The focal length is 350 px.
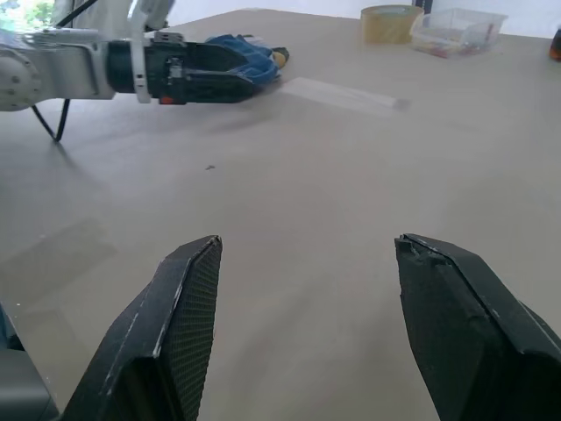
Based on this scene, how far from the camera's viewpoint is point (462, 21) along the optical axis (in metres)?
0.56

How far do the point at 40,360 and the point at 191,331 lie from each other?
15.9 centimetres

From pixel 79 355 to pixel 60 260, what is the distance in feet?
0.27

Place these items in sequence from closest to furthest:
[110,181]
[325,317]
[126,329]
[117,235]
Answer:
[126,329] → [325,317] → [117,235] → [110,181]

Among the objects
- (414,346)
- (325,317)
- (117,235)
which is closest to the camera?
(414,346)

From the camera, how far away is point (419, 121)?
0.36m

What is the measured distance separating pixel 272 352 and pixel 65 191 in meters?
0.25

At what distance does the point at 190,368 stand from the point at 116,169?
0.30 m

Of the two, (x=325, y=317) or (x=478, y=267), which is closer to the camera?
(x=478, y=267)

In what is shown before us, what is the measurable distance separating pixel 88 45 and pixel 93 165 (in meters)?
0.11

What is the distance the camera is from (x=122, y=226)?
0.26m

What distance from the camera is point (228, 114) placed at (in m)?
0.40

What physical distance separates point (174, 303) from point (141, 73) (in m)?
0.33

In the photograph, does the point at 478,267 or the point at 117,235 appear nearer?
the point at 478,267

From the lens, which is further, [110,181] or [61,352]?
[110,181]

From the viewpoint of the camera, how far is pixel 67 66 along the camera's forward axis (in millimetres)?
321

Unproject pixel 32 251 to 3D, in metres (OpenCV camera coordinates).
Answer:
(-0.173, 0.028, 0.242)

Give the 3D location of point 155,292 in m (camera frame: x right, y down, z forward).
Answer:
(-0.024, 0.016, 0.068)

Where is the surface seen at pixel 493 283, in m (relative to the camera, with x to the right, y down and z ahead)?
(0.042, 0.014, 0.067)

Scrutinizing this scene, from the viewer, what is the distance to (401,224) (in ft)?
0.77

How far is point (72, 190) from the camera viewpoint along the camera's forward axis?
0.30 meters

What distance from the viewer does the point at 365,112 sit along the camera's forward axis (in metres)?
0.39

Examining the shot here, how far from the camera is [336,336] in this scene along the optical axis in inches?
6.45
